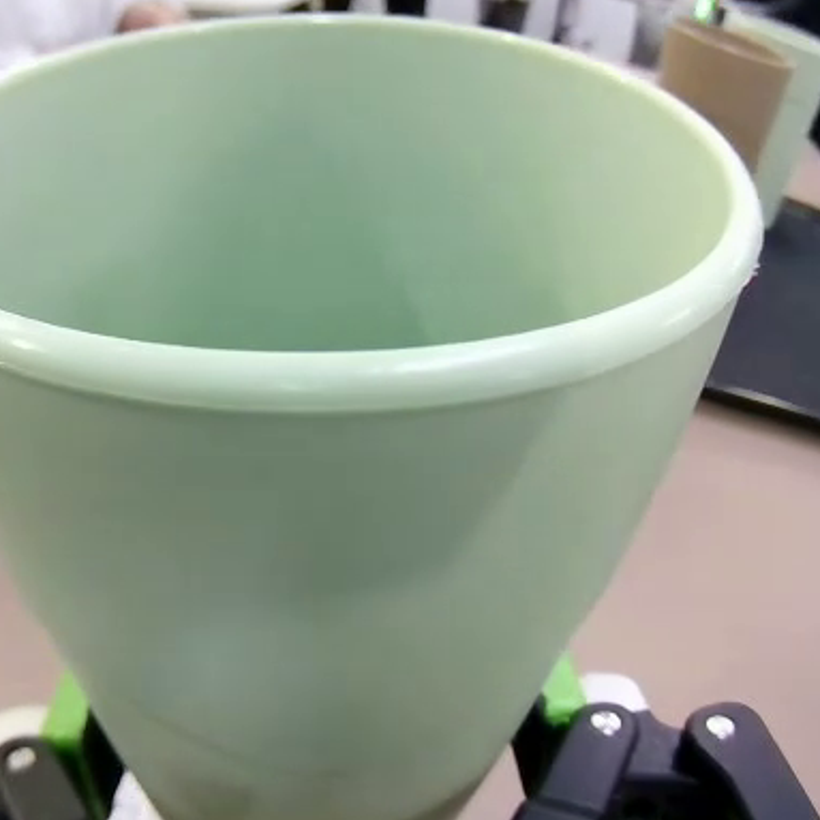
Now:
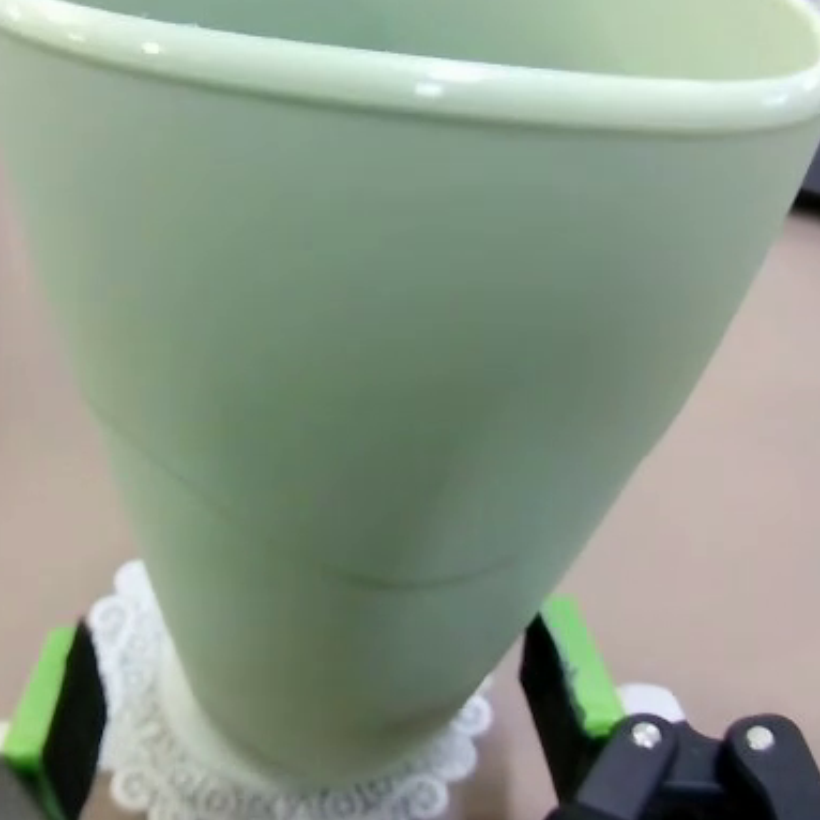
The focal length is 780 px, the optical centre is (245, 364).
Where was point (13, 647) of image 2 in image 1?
hidden
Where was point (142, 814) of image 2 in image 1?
out of view
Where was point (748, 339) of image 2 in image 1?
[756, 577]
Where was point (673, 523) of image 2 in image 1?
hidden
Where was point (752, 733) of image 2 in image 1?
on the gripper
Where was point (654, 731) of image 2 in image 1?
on the gripper
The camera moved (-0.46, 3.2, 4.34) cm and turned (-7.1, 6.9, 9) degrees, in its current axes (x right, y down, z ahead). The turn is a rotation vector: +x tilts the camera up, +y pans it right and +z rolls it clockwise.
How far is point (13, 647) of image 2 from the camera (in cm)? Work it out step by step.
In image 1: hidden, so can't triangulate
Depth ~ 17.7 cm
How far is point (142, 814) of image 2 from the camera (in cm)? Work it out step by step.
In image 1: out of view, so can't triangulate
Depth ~ 14.9 cm
